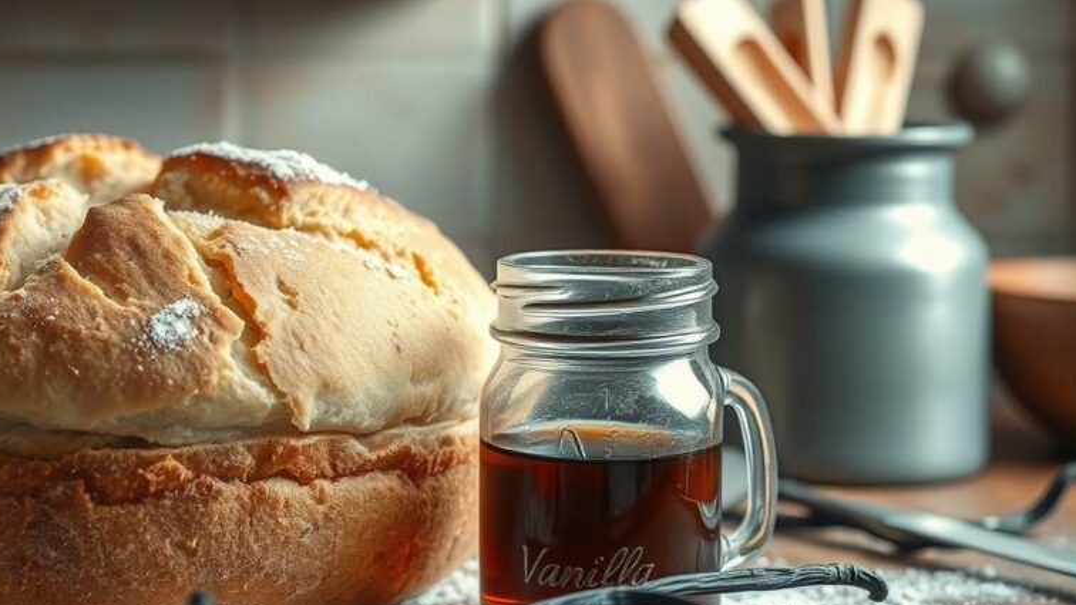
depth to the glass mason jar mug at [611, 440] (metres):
0.621
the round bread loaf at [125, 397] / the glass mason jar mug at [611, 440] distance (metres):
0.119
